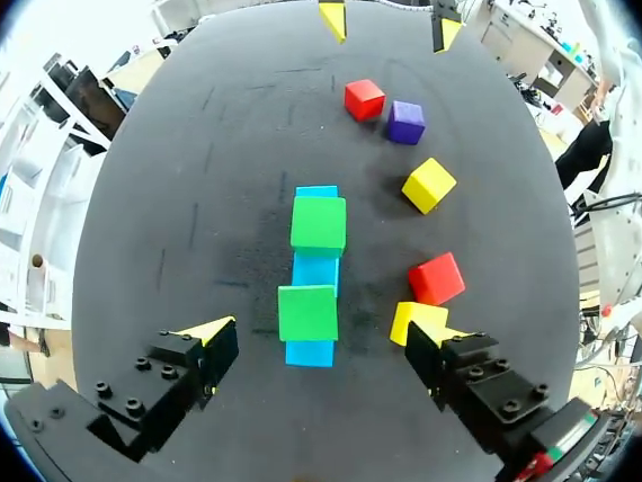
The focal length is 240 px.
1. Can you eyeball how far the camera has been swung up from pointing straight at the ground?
15°
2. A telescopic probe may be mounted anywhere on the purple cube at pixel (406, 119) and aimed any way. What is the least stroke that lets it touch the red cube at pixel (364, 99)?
0.5 in
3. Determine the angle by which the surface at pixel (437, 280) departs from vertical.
88°
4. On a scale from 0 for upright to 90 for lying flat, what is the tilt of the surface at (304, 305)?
89°
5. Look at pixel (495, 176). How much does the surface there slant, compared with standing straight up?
90°
